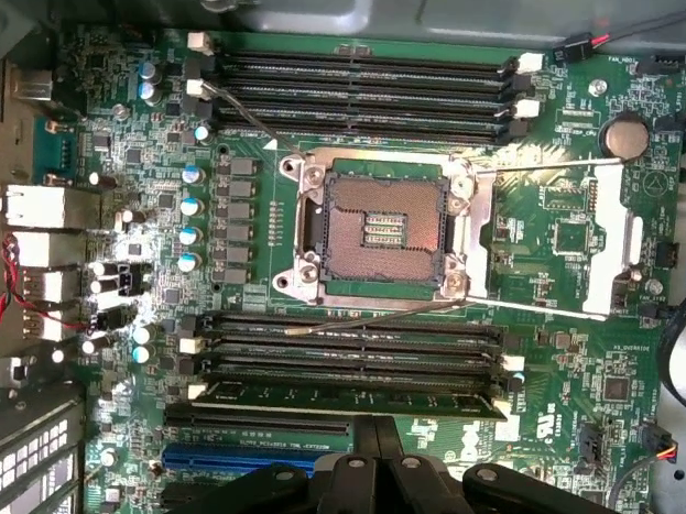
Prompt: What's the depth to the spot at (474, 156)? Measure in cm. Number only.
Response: 21.0

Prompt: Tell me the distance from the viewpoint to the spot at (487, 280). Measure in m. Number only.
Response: 0.199

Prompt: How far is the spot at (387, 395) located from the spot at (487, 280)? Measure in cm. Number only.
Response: 7.1

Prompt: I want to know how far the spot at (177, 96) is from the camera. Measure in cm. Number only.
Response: 20.9

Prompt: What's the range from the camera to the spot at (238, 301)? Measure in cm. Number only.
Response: 21.2

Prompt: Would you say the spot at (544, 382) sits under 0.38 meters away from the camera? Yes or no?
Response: yes

